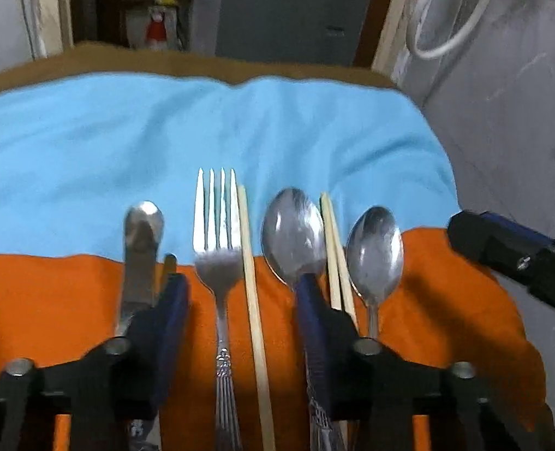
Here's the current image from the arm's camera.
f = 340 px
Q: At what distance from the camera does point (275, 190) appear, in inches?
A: 7.7in
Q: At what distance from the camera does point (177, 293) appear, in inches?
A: 4.4in
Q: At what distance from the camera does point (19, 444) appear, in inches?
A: 1.7in
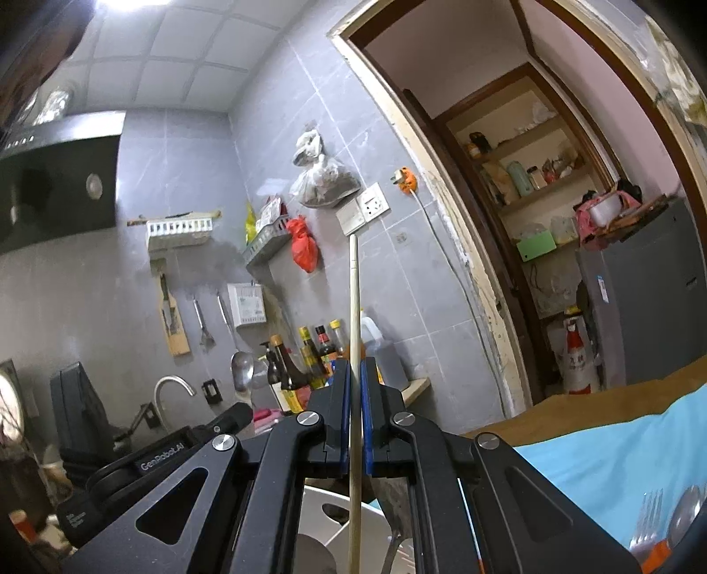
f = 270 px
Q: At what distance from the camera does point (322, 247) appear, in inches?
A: 34.6in
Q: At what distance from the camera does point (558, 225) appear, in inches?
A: 53.0in
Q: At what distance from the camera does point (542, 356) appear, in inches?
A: 57.3in
